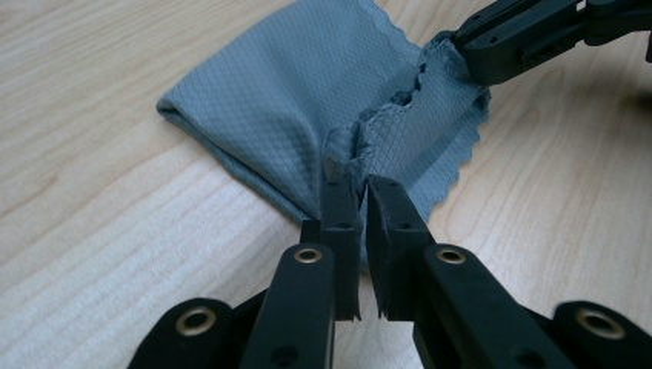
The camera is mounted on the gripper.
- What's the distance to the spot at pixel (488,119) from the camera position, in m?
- 0.172 m
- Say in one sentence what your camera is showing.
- Two black grippers are at a grey-blue cloth with wavy edges on a light wood-grain surface.
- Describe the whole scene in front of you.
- A partly folded, textured grey-blue cloth lies on a pale wood-grain surface. Your black gripper fingers reach in from the bottom and are at the near part of the cloth, while a second black gripper at the upper right is at another part of its edge. The rest of the visible surface is mostly clear.
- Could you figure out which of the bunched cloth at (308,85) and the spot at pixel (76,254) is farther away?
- the bunched cloth at (308,85)
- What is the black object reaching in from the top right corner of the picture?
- Another robot gripper
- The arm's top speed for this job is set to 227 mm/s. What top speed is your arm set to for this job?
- 227 mm/s
